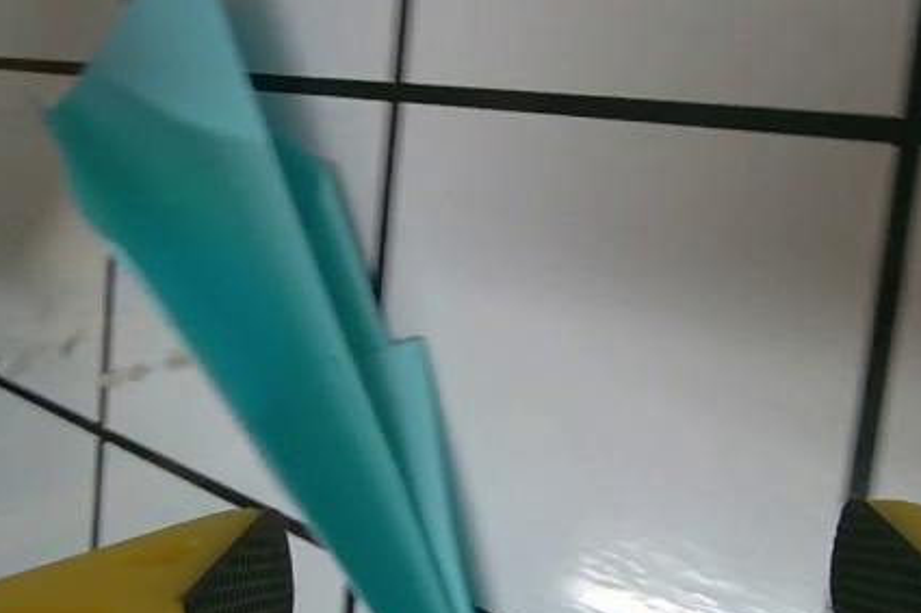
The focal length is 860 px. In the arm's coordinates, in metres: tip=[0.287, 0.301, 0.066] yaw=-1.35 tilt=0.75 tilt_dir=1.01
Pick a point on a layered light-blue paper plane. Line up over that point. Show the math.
Layered light-blue paper plane: pixel (228, 219)
Where the gripper would land: (744, 456)
Offset right in the picture ≈ -0.114 m
Offset up in the picture ≈ 0.044 m
Picture right, in the arm's axes = (cos(yaw), sin(yaw)) = (cos(-1.35), sin(-1.35)) = (0.219, -0.976)
Picture up, in the arm's axes = (-sin(yaw), cos(yaw)) = (0.976, 0.219)
Move = offset right × picture right + offset up × picture up = -0.114 × (0.219, -0.976) + 0.044 × (0.976, 0.219) = (0.018, 0.121) m
New position = tip + move = (0.287, 0.301) + (0.018, 0.121) = (0.305, 0.422) m
Length of the move = √(0.018² + 0.121²) = 0.122 m
Already lined up (within 0.02 m)? 0.122 ≥ 0.02, so no
